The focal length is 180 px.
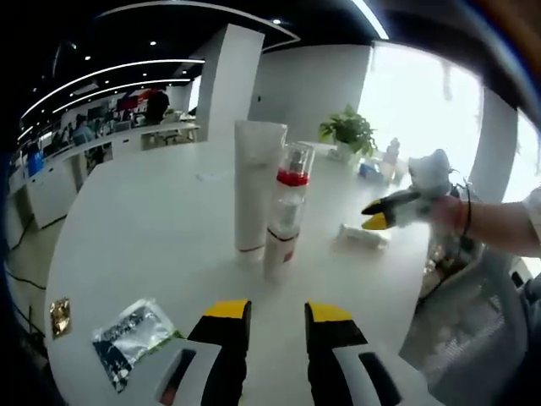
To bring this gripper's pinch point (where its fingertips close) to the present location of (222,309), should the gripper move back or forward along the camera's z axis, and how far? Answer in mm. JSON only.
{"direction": "back", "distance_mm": 35}

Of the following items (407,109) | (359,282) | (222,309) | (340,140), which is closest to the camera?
(222,309)

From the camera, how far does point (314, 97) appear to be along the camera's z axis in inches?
83.03

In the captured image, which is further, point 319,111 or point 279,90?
point 279,90

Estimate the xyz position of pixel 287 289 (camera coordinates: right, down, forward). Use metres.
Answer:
(0.012, 0.091, 0.225)

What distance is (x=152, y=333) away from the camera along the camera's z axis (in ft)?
0.425

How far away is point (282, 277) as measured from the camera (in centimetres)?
23.1

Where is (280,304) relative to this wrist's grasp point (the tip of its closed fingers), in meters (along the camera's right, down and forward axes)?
(0.004, 0.053, 0.079)

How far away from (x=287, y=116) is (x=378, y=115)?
4.635ft

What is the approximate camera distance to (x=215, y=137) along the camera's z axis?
7.760ft

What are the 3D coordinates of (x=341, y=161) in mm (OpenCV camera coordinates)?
(380, -354, 995)

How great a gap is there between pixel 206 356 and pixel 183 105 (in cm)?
571.9

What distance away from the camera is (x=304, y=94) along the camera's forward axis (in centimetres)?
218.2

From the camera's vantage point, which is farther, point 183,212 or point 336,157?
point 336,157

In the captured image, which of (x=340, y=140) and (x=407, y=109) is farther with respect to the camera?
(x=407, y=109)

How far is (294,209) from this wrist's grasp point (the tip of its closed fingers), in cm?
8.1

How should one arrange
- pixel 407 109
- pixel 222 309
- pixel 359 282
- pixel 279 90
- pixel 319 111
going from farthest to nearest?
pixel 279 90, pixel 319 111, pixel 407 109, pixel 359 282, pixel 222 309

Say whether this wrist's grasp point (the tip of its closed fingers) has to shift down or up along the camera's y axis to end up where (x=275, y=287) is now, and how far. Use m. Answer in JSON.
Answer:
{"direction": "down", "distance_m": 0.037}

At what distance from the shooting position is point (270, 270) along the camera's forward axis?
21.3 centimetres

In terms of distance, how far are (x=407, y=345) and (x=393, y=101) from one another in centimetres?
243.7

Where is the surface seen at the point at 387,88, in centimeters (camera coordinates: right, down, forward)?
(134.7, -163.9, 145.0)

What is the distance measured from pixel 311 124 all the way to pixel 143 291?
2693mm

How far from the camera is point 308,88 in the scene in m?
2.097

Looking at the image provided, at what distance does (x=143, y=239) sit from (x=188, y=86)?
560.3cm

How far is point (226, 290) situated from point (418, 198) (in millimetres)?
329

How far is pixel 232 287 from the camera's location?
21.4 cm

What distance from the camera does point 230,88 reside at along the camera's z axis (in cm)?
201.3
